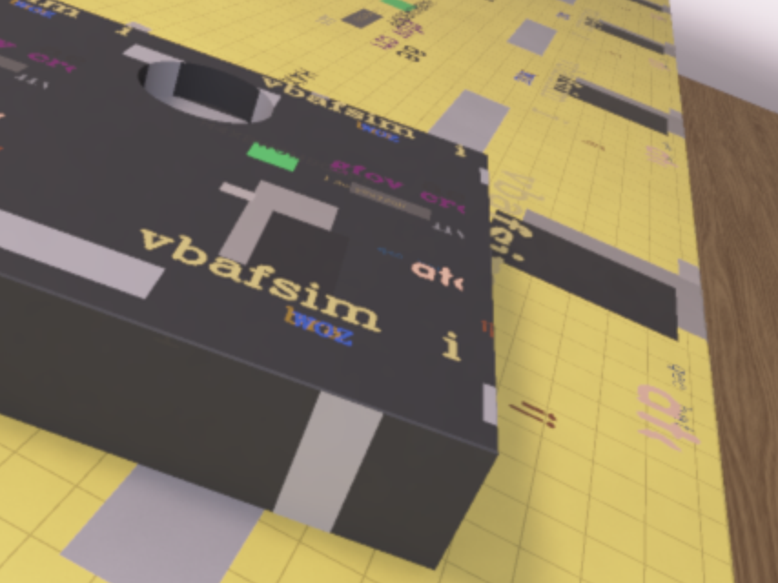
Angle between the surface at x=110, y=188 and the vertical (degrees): 90
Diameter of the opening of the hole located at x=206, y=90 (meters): 0.050
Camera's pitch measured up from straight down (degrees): 60
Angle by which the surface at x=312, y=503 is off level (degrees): 90
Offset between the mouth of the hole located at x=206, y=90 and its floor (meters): 0.014
